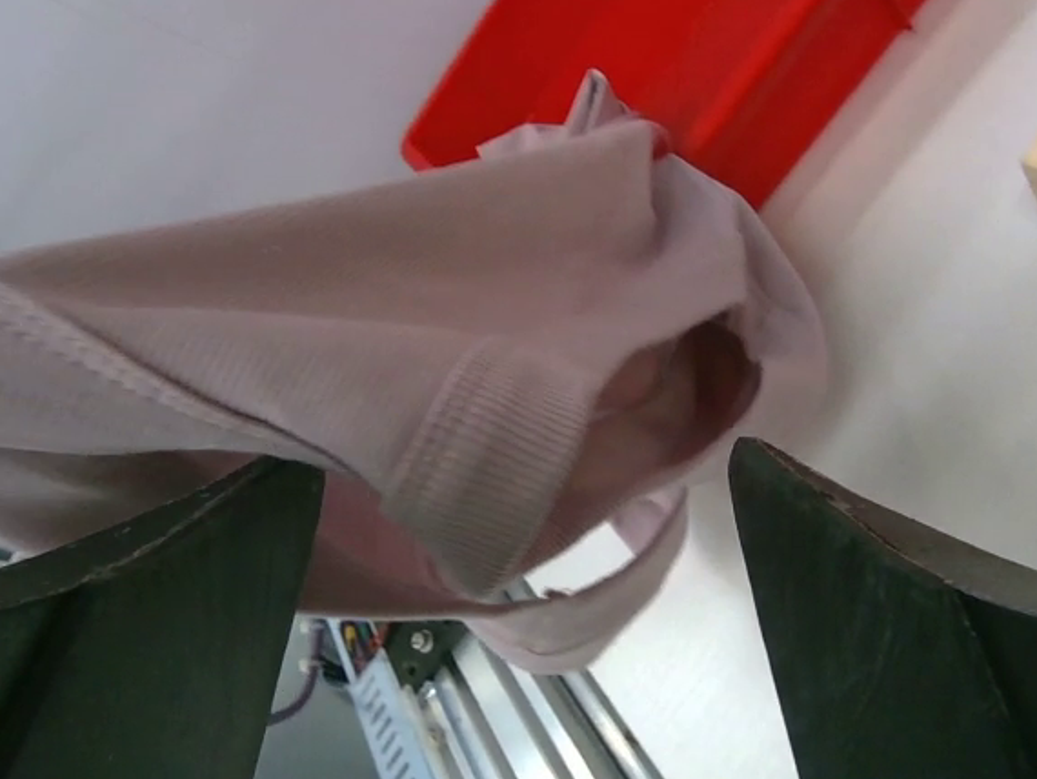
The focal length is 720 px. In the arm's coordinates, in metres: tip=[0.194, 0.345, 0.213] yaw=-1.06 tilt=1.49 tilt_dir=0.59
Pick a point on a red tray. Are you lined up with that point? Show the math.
Red tray: at (732, 28)
Going straight down, the gripper lands at: (525, 457)
Error right in the picture ≈ 0.005 m
Error up in the picture ≈ 0.361 m
Picture right, in the arm's axes = (cos(yaw), sin(yaw)) = (cos(-1.06), sin(-1.06)) = (0.489, -0.872)
Picture up, in the arm's axes = (-sin(yaw), cos(yaw)) = (0.872, 0.489)
Move = error right × picture right + error up × picture up = 0.005 × (0.489, -0.872) + 0.361 × (0.872, 0.489) = (0.317, 0.172) m
Target = tip + move = (0.194, 0.345) + (0.317, 0.172) = (0.511, 0.517) m
Distance to move = √(0.317² + 0.172²) = 0.361 m
Lined up (within 0.02 m)? 0.361 ≥ 0.02, so no
